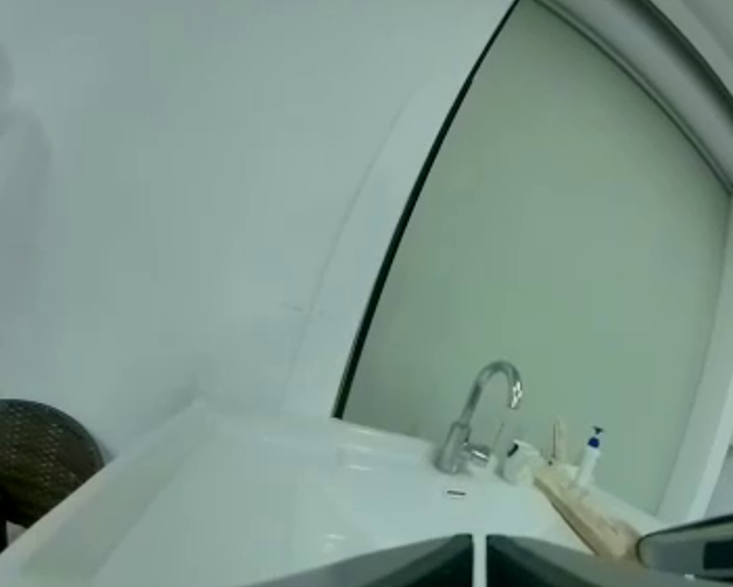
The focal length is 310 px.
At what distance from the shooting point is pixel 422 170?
0.873 m

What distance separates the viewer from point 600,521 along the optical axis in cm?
14.4

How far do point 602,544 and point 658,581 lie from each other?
17.7 cm

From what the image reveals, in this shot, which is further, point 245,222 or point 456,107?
point 456,107

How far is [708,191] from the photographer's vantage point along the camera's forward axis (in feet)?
3.524

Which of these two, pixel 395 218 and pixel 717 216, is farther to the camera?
pixel 717 216

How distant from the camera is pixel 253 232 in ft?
2.142

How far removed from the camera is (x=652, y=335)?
2.971 feet

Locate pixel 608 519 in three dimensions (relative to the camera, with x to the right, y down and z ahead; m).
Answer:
(0.168, 0.161, 0.142)

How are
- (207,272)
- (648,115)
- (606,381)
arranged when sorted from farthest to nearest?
(648,115), (606,381), (207,272)

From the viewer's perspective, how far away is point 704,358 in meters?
0.940

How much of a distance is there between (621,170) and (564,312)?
0.673m

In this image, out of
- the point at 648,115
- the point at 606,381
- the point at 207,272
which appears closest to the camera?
the point at 207,272

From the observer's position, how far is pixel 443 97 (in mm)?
725

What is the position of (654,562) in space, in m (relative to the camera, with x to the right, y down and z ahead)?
(0.177, 0.172, 0.095)

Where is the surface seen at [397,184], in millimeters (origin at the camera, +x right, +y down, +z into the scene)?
(57, -229, 686)

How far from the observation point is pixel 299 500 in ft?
1.349

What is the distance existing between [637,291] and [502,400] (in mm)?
730

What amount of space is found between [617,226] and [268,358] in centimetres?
119.0

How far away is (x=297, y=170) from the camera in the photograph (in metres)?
0.674

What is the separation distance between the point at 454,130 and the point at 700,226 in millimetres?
1346

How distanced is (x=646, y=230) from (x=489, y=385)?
94.3cm

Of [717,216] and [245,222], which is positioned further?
[717,216]
